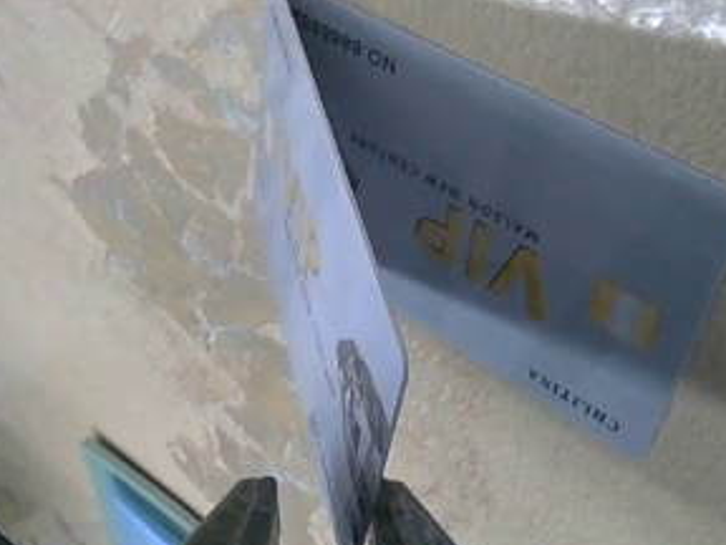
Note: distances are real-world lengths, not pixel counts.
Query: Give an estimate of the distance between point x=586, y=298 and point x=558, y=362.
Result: 1.5 cm.
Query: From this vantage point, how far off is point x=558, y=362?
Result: 16.3 cm.
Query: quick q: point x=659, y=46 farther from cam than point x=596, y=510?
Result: No.
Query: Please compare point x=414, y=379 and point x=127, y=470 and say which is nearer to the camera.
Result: Point x=414, y=379.
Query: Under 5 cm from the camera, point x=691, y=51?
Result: No.
